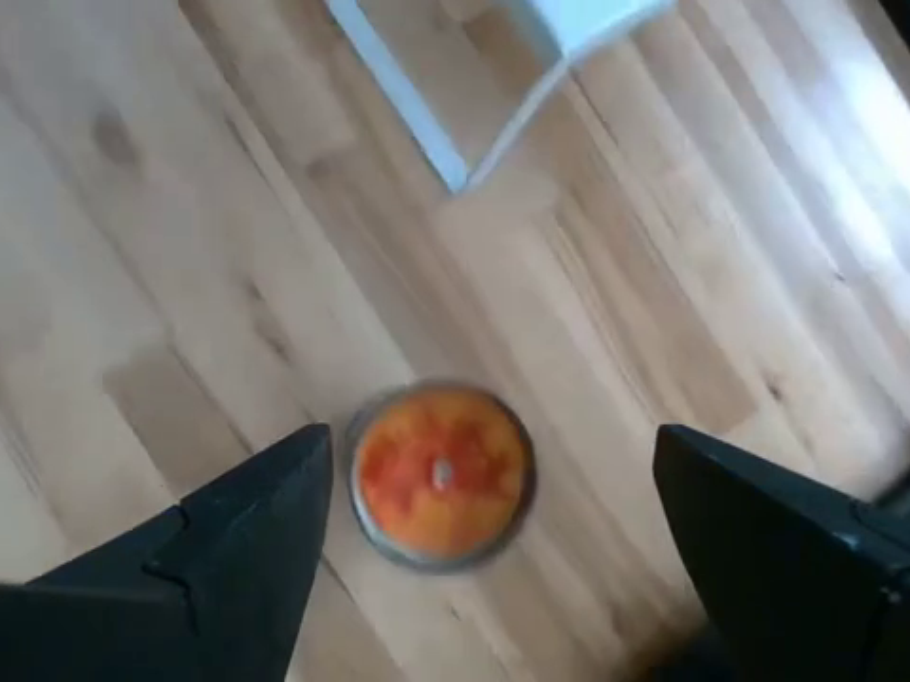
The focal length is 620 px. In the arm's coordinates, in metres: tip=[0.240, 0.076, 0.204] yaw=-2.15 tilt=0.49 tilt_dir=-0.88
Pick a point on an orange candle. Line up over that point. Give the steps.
Orange candle: at (444, 472)
Spot straight below the gripper: (420, 422)
Offset right in the image ~ 0.011 m
Offset up in the image ~ -0.020 m
Image right, in the arm's axes = (cos(yaw), sin(yaw)) = (cos(-2.15), sin(-2.15)) = (-0.547, -0.837)
Image up, in the arm's axes = (-sin(yaw), cos(yaw)) = (0.837, -0.547)
Move = offset right * image right + offset up * image up = 0.011 * (-0.547, -0.837) + (-0.020) * (0.837, -0.547) = (-0.023, 0.002) m
New position = tip + move = (0.240, 0.076) + (-0.023, 0.002) = (0.217, 0.078) m
Length of the move = sqrt((-0.023)**2 + 0.002**2) = 0.023 m
Lined up already (within 0.02 m)? 0.023 >= 0.02, so no
